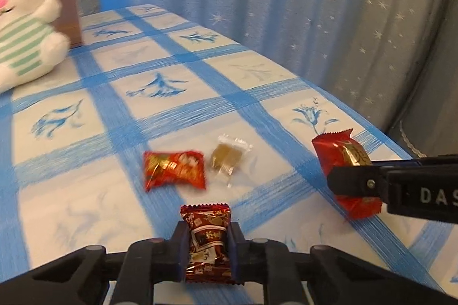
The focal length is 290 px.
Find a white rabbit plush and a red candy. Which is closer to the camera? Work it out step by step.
White rabbit plush: pixel (10, 10), depth ≈ 23.1 cm
Red candy: pixel (165, 168), depth ≈ 19.9 cm
Comparison: 19.9 < 23.1
Closer to the camera: red candy
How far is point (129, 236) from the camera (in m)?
0.174
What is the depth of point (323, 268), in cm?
7.9
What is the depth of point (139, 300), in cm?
6.4
